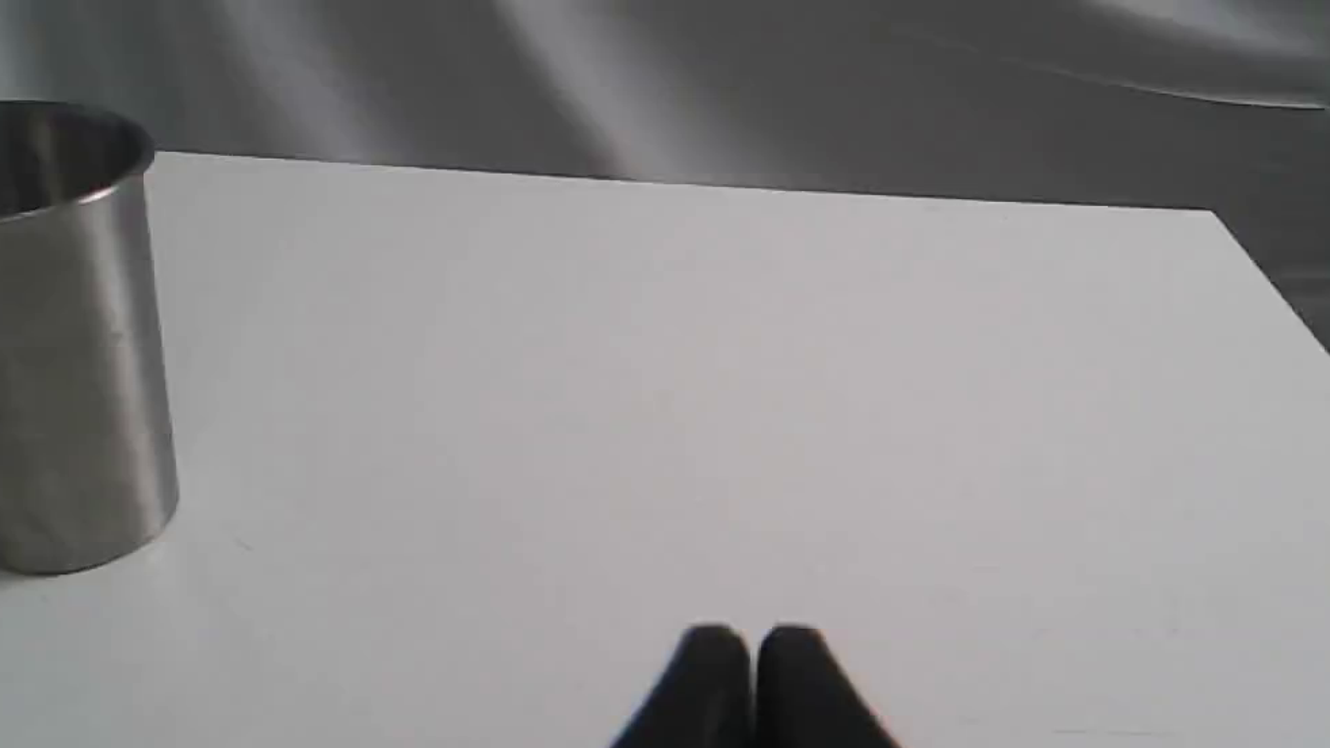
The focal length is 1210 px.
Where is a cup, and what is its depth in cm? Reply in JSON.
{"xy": [23, 331], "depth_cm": 31.2}
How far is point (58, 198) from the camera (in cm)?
35.6
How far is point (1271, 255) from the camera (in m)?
0.94
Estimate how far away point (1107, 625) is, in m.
0.41
